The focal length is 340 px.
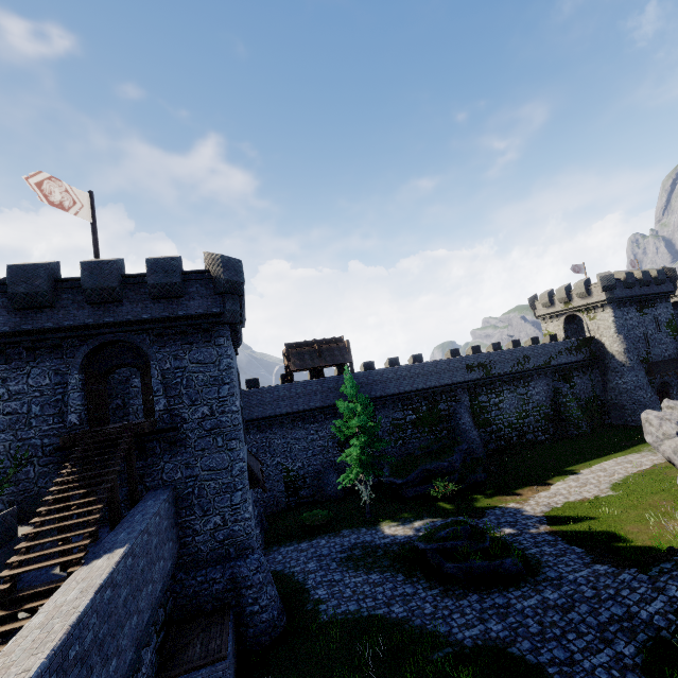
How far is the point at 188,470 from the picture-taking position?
15.4 m

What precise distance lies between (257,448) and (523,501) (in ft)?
68.1

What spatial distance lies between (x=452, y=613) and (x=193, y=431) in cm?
1337

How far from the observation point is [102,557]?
882cm

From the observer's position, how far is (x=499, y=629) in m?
12.6

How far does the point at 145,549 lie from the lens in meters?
10.5

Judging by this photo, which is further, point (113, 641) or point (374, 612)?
point (374, 612)

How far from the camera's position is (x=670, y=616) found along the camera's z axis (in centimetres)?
1120

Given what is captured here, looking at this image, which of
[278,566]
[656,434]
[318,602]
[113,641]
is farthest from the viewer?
[278,566]

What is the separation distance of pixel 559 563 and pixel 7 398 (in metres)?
24.9

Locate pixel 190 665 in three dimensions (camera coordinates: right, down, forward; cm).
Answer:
(-504, 1109, 1152)

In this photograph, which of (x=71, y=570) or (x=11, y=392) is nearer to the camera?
(x=71, y=570)

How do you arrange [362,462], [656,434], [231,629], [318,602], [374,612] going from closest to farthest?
[231,629]
[374,612]
[318,602]
[656,434]
[362,462]

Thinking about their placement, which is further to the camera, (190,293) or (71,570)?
(190,293)

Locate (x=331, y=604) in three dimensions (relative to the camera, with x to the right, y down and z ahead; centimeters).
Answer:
(-34, 1212, 1550)

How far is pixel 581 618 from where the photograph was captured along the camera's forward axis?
1228 cm

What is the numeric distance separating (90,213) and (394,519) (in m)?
24.9

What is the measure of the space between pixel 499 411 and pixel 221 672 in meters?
32.8

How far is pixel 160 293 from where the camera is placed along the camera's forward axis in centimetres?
1533

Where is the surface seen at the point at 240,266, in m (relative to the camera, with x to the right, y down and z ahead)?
(-4.93, -3.59, 16.98)

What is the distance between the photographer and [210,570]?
14.8 meters

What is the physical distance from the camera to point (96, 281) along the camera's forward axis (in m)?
14.5

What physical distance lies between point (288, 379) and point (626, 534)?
26646 millimetres
